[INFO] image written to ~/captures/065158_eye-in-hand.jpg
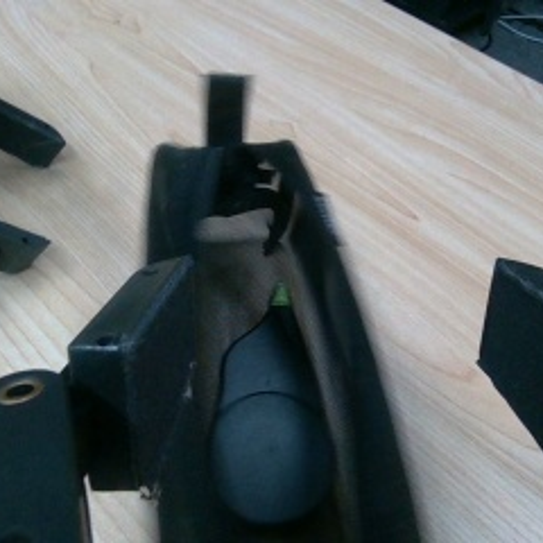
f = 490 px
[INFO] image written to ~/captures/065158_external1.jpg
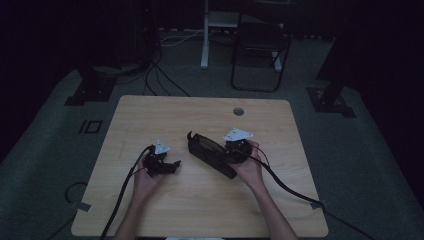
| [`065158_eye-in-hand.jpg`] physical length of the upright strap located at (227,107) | 2.7cm |
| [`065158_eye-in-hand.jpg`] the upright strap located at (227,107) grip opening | 1.5cm |
